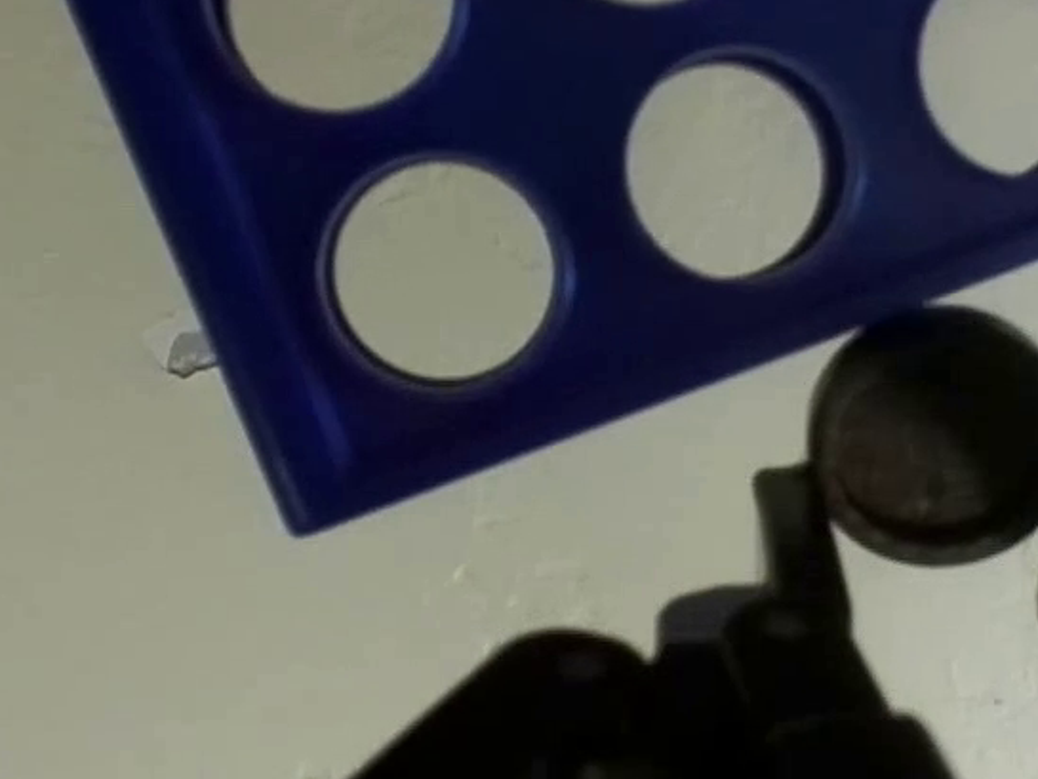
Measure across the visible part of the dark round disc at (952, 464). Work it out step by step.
Real size ~ 3.1 cm
Edges: (905, 314), (982, 559)
Size in pixels = sqrt((982 - 905)**2 + (559 - 314)**2) = 257 px
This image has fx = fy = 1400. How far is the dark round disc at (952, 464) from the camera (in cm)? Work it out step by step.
Depth = focal length * real size / size in pixels = 1400 * 3.1 / 257 = 16.9 cm
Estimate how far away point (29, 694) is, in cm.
29.3
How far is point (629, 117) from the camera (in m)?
0.155
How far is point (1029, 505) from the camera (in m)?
0.166
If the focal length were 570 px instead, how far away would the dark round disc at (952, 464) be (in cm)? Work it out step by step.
Depth = focal length * real size / size in pixels = 570 * 3.1 / 257 = 6.9 cm
